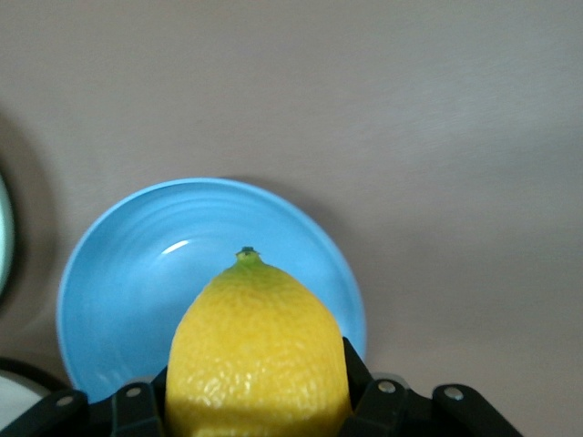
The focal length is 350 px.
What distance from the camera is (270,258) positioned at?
0.232m

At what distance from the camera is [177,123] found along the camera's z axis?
9.39 inches

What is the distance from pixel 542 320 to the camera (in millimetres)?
237

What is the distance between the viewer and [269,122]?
234mm

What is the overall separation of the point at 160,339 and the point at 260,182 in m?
0.130

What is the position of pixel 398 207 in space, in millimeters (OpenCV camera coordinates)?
(70, -9, 235)

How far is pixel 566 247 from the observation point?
230 millimetres

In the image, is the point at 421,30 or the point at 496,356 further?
the point at 496,356

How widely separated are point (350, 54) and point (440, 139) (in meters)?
0.080

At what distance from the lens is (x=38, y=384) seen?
0.264 metres

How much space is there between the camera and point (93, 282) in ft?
0.771

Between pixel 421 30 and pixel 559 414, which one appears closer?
pixel 421 30

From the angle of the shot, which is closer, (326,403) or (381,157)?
(326,403)

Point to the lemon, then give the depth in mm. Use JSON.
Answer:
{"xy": [260, 356], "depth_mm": 108}

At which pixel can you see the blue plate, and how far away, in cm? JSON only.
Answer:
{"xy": [128, 291], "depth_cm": 24.2}

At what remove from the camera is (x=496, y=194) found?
22.9 centimetres

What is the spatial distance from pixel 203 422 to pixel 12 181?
249 millimetres

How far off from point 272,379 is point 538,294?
21.6cm

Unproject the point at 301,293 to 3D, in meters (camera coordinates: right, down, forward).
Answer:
(0.003, 0.027, 0.130)
